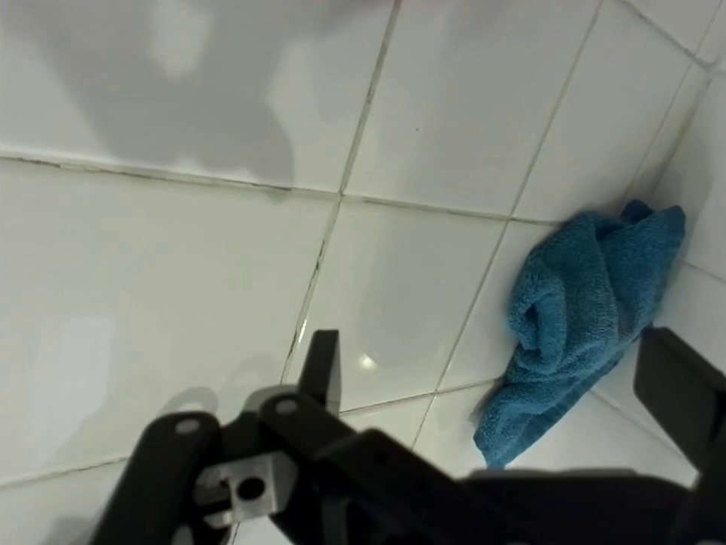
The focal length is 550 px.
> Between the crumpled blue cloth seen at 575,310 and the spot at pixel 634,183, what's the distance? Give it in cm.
9.5 cm
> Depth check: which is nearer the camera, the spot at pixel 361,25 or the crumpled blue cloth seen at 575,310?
the spot at pixel 361,25
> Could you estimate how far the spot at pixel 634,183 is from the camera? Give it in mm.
341 mm
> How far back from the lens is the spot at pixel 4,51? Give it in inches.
5.2 in
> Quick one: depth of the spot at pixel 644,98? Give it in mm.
303 mm
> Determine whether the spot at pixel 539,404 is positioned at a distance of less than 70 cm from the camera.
yes
